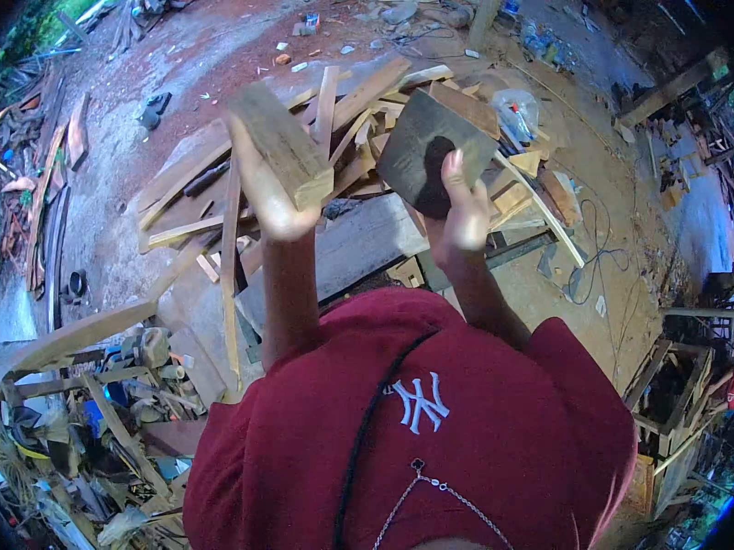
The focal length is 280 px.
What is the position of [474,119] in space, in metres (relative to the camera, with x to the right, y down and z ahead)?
(0.321, -0.463, 0.703)

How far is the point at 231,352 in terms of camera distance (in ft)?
2.27

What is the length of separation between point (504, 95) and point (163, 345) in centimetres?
200.1

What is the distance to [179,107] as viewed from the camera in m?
1.66

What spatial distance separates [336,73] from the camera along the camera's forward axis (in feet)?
2.38

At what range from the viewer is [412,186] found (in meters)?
0.25

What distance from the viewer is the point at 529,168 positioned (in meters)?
0.70

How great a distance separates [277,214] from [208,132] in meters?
2.05

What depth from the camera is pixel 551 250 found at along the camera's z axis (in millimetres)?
1498

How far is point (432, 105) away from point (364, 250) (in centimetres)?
49.9

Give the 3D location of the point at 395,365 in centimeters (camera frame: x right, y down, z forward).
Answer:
(2.6, 8.1, 24.3)

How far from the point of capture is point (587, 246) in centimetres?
152.5

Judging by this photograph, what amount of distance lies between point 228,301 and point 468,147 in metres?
0.68

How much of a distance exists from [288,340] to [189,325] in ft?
4.94

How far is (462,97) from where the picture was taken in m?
0.76

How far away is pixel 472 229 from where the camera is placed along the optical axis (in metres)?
0.22

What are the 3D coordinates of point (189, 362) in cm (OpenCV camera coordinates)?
(-101.1, 50.0, 132.5)

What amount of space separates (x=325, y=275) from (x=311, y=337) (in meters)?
0.42
